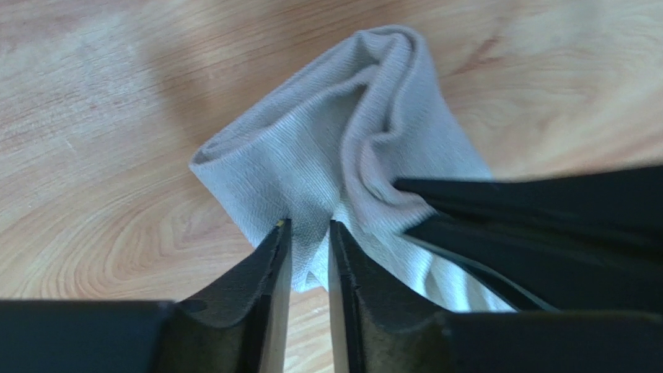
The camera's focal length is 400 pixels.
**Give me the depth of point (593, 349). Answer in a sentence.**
From where the picture was taken, point (593, 349) is about 3.2 cm away.

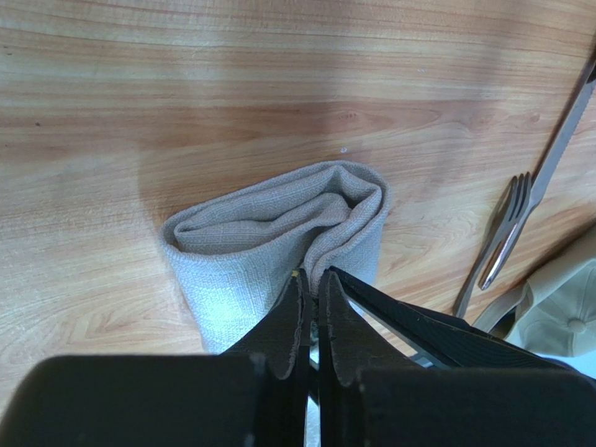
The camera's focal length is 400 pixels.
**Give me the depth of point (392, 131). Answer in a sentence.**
From where the picture was taken, point (392, 131) is about 17.9 cm away.

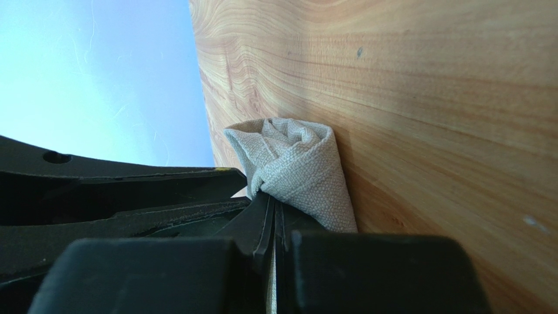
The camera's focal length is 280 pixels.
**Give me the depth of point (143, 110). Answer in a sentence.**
From where the picture was taken, point (143, 110) is about 61.5 cm away.

